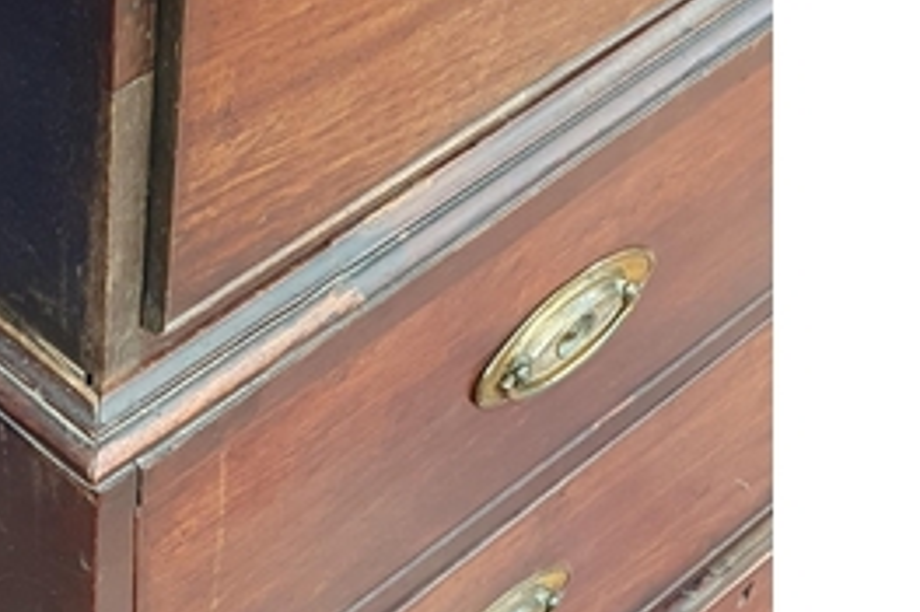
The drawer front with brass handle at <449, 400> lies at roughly 125.7 cm from the camera.
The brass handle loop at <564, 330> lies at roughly 128.7 cm from the camera.
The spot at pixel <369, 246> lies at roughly 115.3 cm from the camera.
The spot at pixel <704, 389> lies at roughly 144.8 cm from the camera.
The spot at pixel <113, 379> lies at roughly 110.9 cm from the camera.
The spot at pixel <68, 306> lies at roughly 110.1 cm from the camera.
